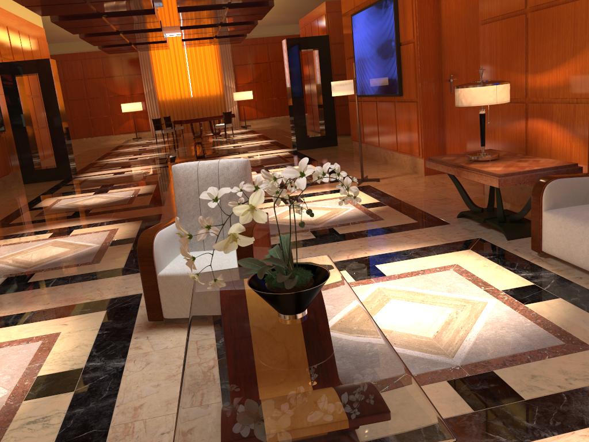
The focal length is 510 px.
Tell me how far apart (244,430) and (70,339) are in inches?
87.0

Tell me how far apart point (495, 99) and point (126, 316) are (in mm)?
3337

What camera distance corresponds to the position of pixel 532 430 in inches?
78.1

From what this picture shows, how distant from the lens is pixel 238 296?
7.64ft

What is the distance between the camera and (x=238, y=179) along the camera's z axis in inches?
135

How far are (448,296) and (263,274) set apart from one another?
182 cm

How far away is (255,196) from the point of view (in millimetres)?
1875

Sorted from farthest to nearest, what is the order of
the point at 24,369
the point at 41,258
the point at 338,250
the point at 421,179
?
1. the point at 421,179
2. the point at 41,258
3. the point at 338,250
4. the point at 24,369

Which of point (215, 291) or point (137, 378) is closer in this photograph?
point (215, 291)

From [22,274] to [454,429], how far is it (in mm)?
4036

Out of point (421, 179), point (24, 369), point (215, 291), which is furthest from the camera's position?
point (421, 179)

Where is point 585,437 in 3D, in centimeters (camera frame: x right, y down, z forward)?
(110, 89, 192)

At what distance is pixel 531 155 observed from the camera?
480 cm

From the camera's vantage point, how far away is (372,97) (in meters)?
8.78

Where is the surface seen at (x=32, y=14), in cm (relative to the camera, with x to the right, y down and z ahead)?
(-717, -508, 1395)

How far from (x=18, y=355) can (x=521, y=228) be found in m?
3.82

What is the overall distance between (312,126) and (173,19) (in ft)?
20.7

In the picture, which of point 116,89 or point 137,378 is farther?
point 116,89

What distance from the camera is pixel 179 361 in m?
2.78

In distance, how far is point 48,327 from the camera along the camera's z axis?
3.41 metres

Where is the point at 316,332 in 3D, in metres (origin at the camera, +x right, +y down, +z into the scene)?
(0.08, 0.49, 1.91)

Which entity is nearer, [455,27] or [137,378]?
[137,378]

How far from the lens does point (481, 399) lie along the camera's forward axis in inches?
86.9
